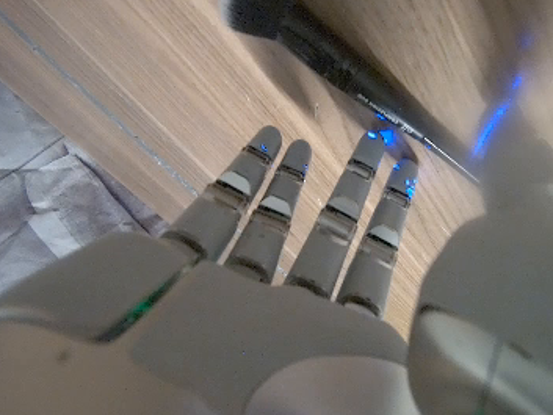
[request] I want to know how far the makeup brush at x=320, y=47 is from the camera.
[reply] Approximately 14.4cm.
[request] farther from camera: pixel x=467, y=171 or pixel x=495, y=49?
[reply] pixel x=467, y=171
[request] Tell me the distance from the viewpoint to pixel x=257, y=13.
[reply] About 14.4cm.
